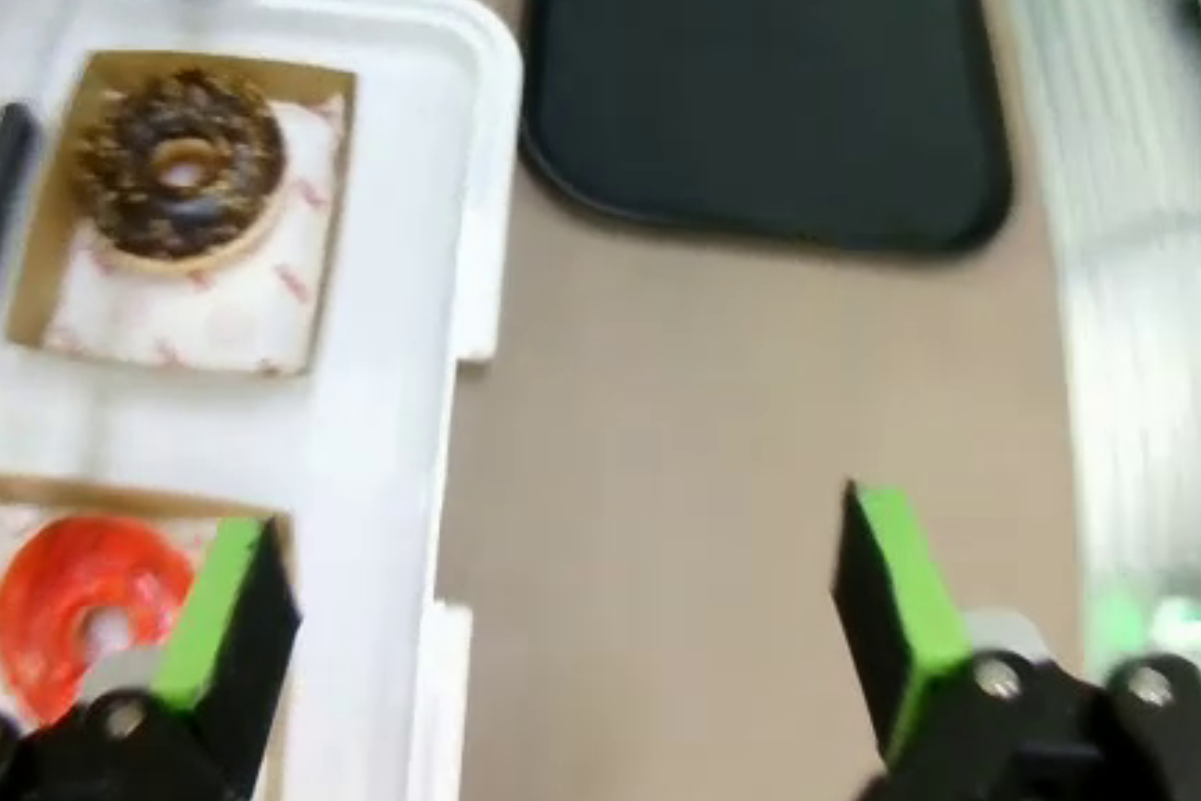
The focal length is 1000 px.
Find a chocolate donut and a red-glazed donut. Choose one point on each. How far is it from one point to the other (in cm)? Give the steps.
Chocolate donut: pixel (195, 120), depth ~ 42.1 cm
Red-glazed donut: pixel (84, 565), depth ~ 33.8 cm
Offset in the image plane ~ 17.5 cm
Depth offset = 42.1 - 33.8 = 8.3 cm
Total distance = sqrt(offset in the image plane**2 + depth offset**2) = sqrt(17.5**2 + 8.3**2) = 19.4 cm
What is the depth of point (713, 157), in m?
0.476
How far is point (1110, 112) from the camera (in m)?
0.688
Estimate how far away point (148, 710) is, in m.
0.091
